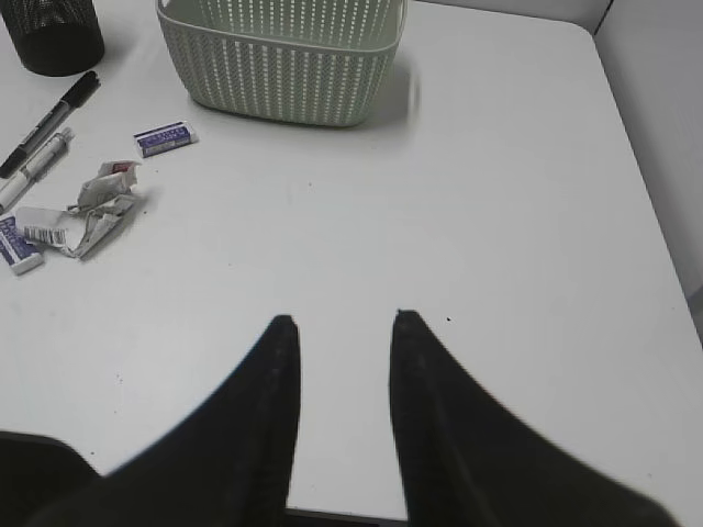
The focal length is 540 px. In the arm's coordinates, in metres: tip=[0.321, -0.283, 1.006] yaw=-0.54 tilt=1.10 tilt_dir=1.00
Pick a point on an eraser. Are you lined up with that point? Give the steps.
Eraser: at (162, 139)
Going straight down, the gripper lands: below the picture
Gap right in the picture ≈ -0.138 m
Gap up in the picture ≈ 0.298 m
Picture right, in the arm's axes = (cos(yaw), sin(yaw)) = (cos(-0.54), sin(-0.54)) = (0.858, -0.514)
Picture up, in the arm's axes = (-sin(yaw), cos(yaw)) = (0.514, 0.858)
Move = gap right × picture right + gap up × picture up = -0.138 × (0.858, -0.514) + 0.298 × (0.514, 0.858) = (0.035, 0.327) m
New position = tip + move = (0.321, -0.283) + (0.035, 0.327) = (0.356, 0.044) m
Distance to move = √(0.035² + 0.327²) = 0.329 m
Lined up (within 0.02 m)? 0.329 ≥ 0.02, so no
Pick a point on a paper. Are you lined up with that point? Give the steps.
Paper: at (74, 231)
Going straight down, the gripper lands: below the picture
Gap right in the picture ≈ -0.183 m
Gap up in the picture ≈ 0.204 m
Picture right, in the arm's axes = (cos(yaw), sin(yaw)) = (cos(-0.54), sin(-0.54)) = (0.858, -0.514)
Picture up, in the arm's axes = (-sin(yaw), cos(yaw)) = (0.514, 0.858)
Move = gap right × picture right + gap up × picture up = -0.183 × (0.858, -0.514) + 0.204 × (0.514, 0.858) = (-0.052, 0.269) m
New position = tip + move = (0.321, -0.283) + (-0.052, 0.269) = (0.269, -0.014) m
Distance to move = √((-0.052)² + 0.269²) = 0.274 m
Lined up (within 0.02 m)? 0.274 ≥ 0.02, so no
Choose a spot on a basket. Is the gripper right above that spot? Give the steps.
Basket: at (293, 60)
Going straight down, the gripper lands: below the picture
Gap right in the picture ≈ -0.030 m
Gap up in the picture ≈ 0.327 m
Picture right, in the arm's axes = (cos(yaw), sin(yaw)) = (cos(-0.54), sin(-0.54)) = (0.858, -0.514)
Picture up, in the arm's axes = (-sin(yaw), cos(yaw)) = (0.514, 0.858)
Move = gap right × picture right + gap up × picture up = -0.030 × (0.858, -0.514) + 0.327 × (0.514, 0.858) = (0.142, 0.296) m
New position = tip + move = (0.321, -0.283) + (0.142, 0.296) = (0.463, 0.013) m
Distance to move = √(0.142² + 0.296²) = 0.328 m
Lined up (within 0.02 m)? 0.328 ≥ 0.02, so no
